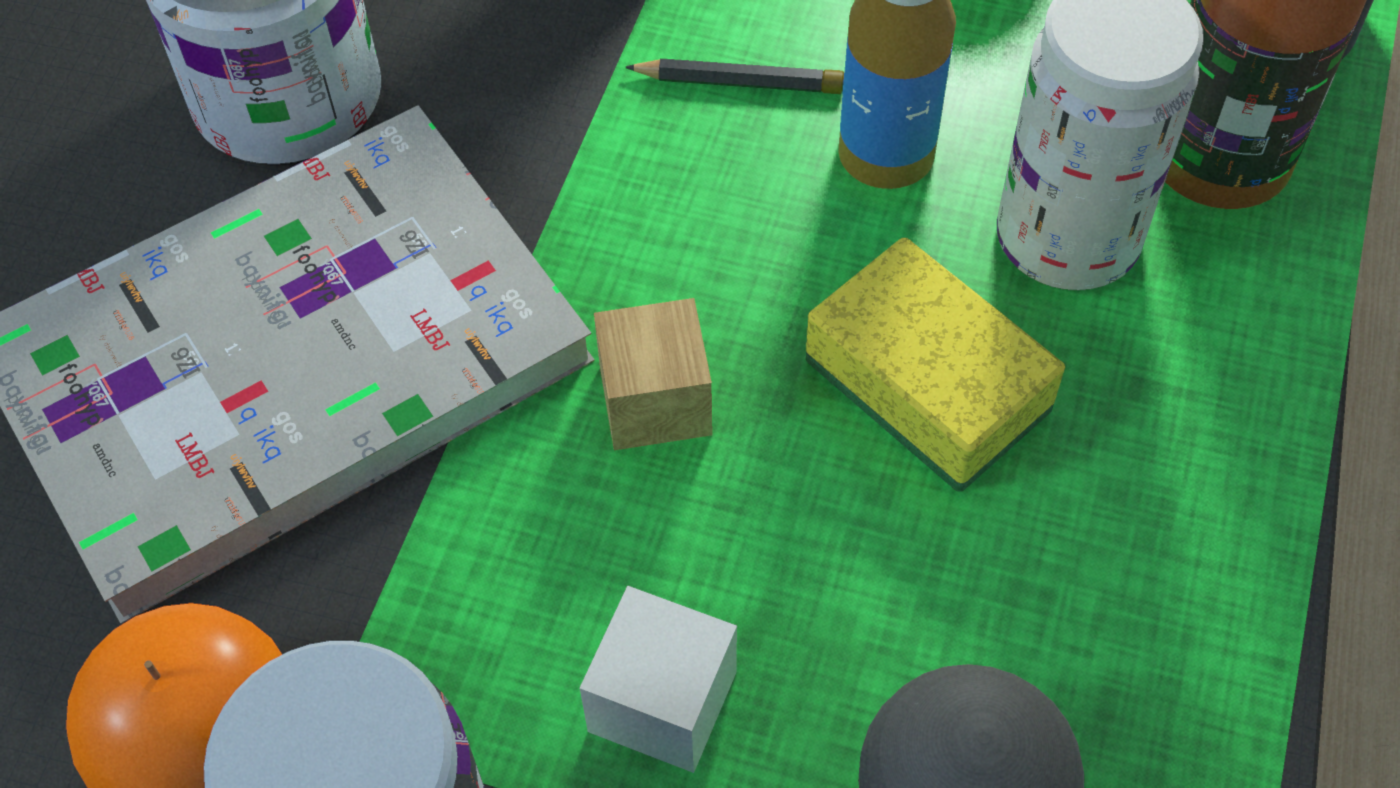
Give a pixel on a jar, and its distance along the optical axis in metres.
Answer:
(1096, 136), 0.653 metres

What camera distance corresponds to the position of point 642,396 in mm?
674

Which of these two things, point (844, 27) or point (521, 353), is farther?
point (844, 27)

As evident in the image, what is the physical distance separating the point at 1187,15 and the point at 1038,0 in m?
0.184

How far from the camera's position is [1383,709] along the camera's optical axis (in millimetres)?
1485

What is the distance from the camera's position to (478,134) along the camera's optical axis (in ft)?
2.589

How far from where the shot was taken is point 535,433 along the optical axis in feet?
2.326

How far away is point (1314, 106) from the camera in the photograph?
717mm

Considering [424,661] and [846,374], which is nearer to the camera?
[424,661]

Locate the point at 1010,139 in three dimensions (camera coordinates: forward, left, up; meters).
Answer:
(0.783, -0.136, 0.111)

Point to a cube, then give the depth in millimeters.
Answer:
(660, 678), 610 millimeters

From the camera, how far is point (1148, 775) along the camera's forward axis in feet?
2.076

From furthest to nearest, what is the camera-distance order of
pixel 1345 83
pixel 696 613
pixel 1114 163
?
pixel 1345 83 → pixel 1114 163 → pixel 696 613

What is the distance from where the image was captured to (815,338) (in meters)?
0.704

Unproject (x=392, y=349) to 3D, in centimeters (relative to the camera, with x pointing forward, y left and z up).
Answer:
(70.6, 12.1, 1.8)

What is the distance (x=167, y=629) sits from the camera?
0.594m

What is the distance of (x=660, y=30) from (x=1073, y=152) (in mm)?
233

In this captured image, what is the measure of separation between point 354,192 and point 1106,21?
0.311 m

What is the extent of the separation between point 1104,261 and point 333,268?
12.24 inches
